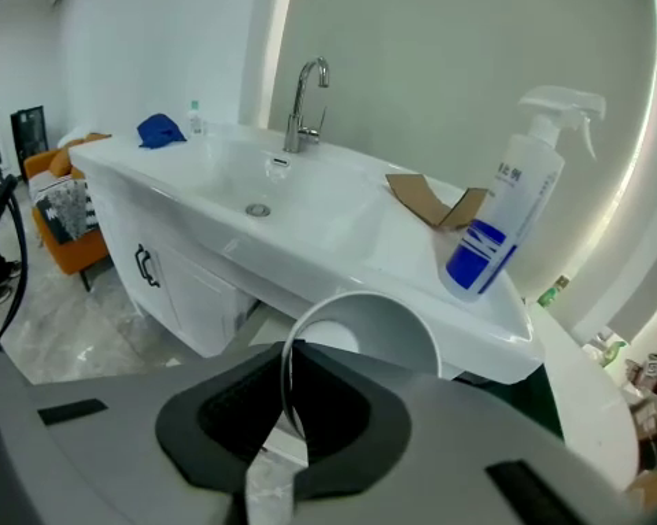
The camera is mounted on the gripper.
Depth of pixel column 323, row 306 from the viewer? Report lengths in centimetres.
11.4 centimetres
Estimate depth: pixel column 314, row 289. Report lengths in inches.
7.3 inches
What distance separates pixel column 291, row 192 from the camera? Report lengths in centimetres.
53.5 centimetres
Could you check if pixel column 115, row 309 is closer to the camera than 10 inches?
No
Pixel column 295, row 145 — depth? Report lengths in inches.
20.7 inches
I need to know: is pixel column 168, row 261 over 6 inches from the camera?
Yes
